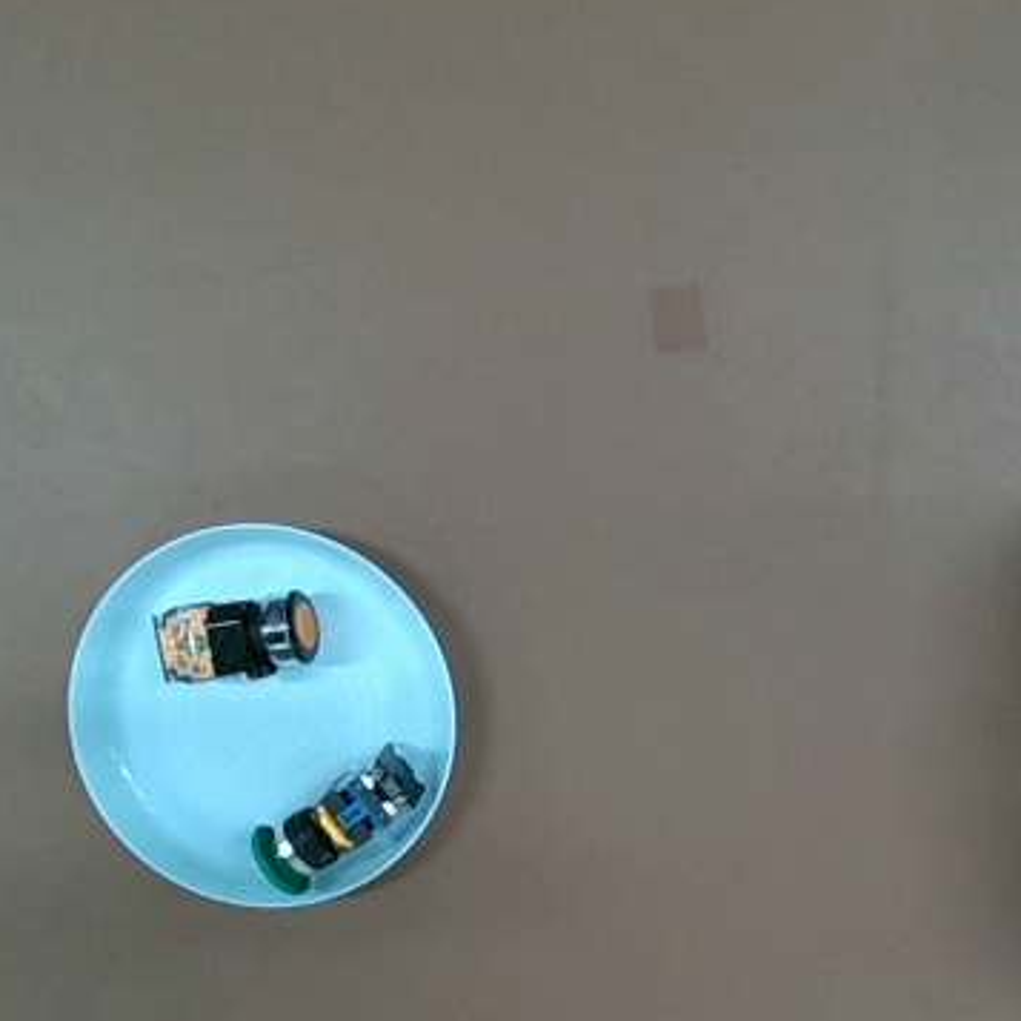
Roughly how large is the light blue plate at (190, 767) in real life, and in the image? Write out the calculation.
Physical span ≈ 18.5 cm
Opposite edges: (70, 714), (456, 714)
Apparent span = 456 - 70 = 386 px
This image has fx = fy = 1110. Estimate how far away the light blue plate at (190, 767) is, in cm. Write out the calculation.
Distance from the camera = focal length × physical span / apparent span = 1110 × 18.5 / 386 = 53.2 cm
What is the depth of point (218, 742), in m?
0.54
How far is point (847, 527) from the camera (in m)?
0.53
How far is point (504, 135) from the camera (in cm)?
50.3
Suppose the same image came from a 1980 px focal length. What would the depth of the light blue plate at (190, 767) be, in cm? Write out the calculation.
Distance from the camera = focal length × physical span / apparent span = 1980 × 18.5 / 386 = 94.9 cm
